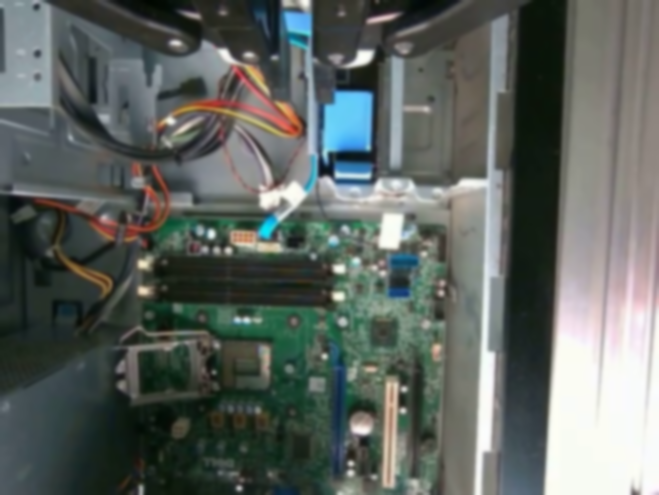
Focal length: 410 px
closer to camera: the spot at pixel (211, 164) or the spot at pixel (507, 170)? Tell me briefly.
The spot at pixel (507, 170), I think.
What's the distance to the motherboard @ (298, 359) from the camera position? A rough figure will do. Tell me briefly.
Approximately 327 millimetres.
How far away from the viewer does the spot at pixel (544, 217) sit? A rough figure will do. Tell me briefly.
Looks like 161 millimetres.
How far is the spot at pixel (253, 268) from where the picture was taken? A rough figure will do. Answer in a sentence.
I'd estimate 318 millimetres.
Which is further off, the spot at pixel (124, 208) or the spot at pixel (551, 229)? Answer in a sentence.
It's the spot at pixel (124, 208).
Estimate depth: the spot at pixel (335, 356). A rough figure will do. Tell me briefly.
About 316 millimetres from the camera.
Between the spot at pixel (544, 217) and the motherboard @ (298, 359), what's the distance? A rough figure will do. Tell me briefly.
Around 225 millimetres.
